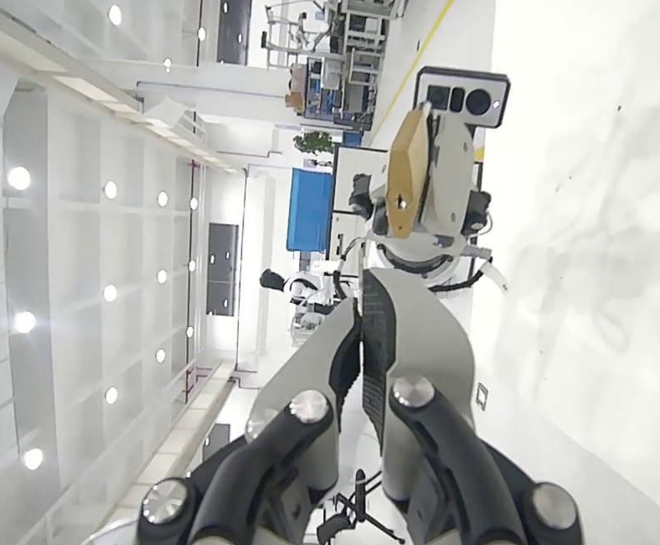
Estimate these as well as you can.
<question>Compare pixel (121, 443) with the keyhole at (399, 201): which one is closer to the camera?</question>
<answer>the keyhole at (399, 201)</answer>
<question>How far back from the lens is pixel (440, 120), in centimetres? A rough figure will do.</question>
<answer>approximately 20 cm</answer>
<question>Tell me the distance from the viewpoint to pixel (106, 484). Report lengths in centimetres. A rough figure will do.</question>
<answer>approximately 477 cm</answer>
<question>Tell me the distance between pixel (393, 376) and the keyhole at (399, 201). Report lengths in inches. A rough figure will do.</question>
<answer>approximately 4 in</answer>
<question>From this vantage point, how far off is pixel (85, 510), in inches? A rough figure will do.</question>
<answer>approximately 174 in</answer>
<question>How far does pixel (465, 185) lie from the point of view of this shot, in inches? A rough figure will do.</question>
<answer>approximately 9 in</answer>
